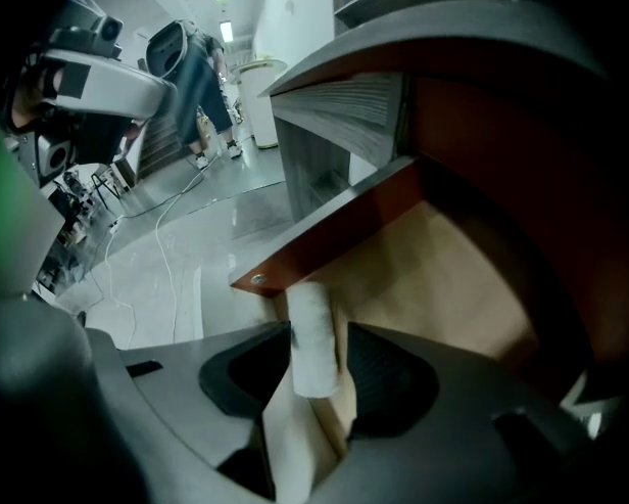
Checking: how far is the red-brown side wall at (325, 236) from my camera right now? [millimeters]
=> 111 millimeters
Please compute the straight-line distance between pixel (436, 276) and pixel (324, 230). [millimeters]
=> 88 millimeters
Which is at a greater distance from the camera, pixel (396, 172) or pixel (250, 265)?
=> pixel (250, 265)
